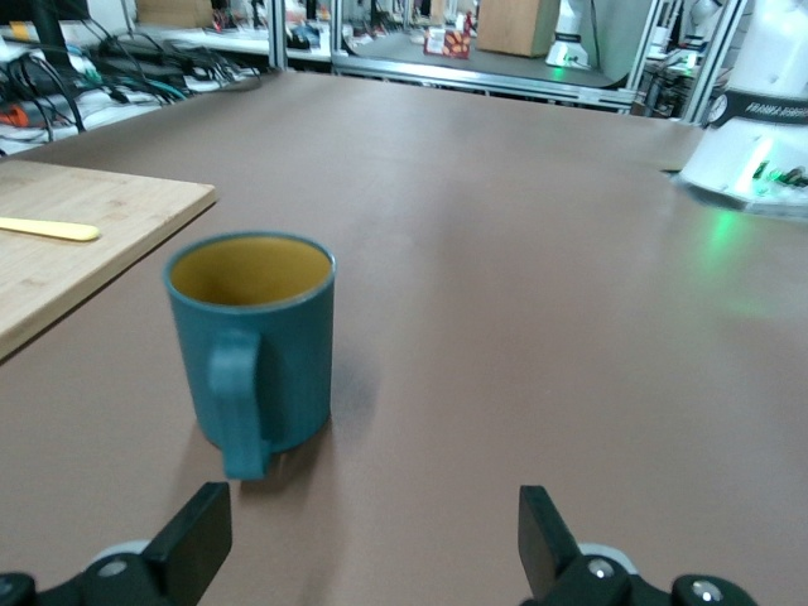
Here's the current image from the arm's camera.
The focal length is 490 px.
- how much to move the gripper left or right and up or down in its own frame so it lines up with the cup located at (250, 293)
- left: 81 millimetres, then up: 60 millimetres
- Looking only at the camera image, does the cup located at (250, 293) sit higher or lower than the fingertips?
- higher
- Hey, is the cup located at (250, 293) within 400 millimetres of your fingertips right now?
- yes
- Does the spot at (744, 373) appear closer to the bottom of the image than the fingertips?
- no
